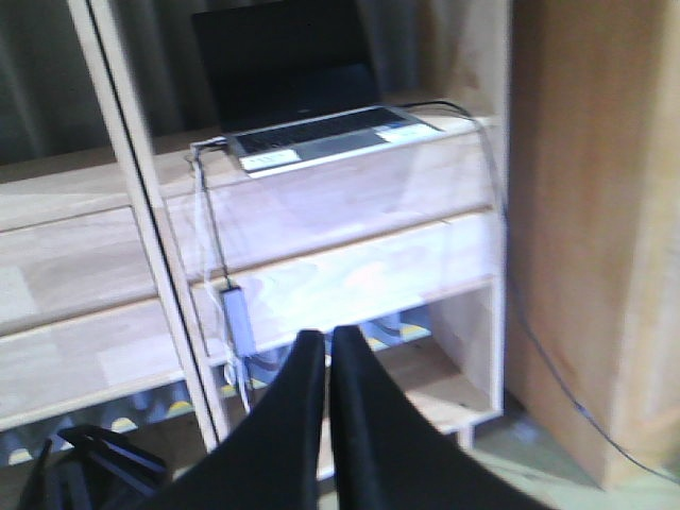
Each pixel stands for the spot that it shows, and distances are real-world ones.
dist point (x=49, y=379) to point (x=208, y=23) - 62 cm
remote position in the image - not in this picture
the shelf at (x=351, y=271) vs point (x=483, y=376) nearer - the shelf at (x=351, y=271)
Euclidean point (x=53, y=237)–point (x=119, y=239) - 8 cm
